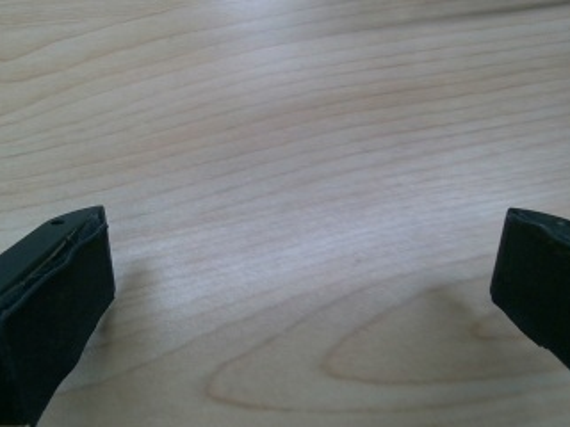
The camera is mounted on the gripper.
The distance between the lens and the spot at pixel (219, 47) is 137mm.
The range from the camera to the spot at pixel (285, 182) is 116mm.
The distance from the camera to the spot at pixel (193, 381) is 92mm.
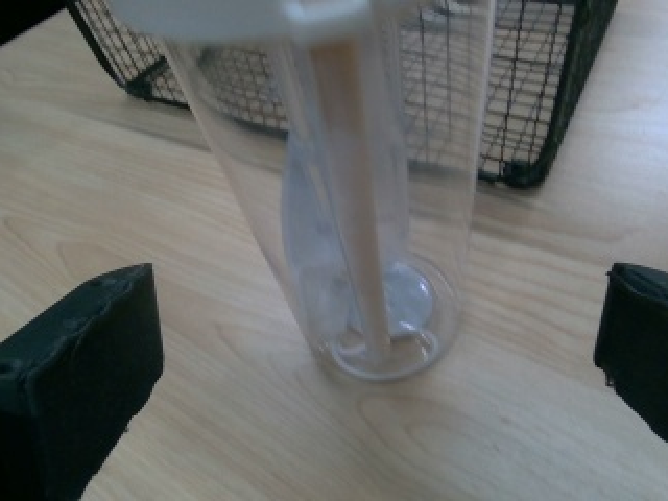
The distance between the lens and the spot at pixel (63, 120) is 363mm.
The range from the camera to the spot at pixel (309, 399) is 183mm.
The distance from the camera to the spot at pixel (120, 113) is 354mm.
